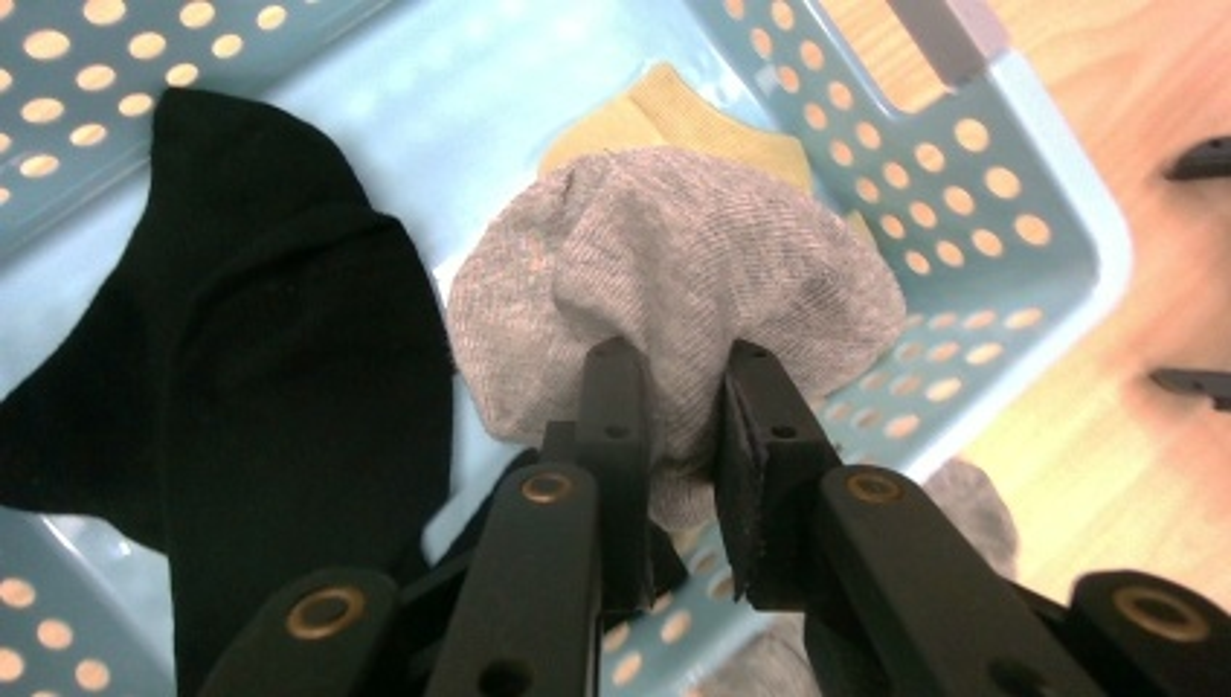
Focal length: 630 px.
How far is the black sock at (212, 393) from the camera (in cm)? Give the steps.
True span ≈ 11.1 cm
Edge pixels: (79, 323), (433, 510)
Apparent span = √((433 − 79)² + (510 − 323)²) = 400 px
Depth = focal length × true span ÷ apparent span = 630 × 11.1 ÷ 400 = 17.5 cm
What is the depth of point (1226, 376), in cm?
22.3
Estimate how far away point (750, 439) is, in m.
0.083
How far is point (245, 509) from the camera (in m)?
0.184
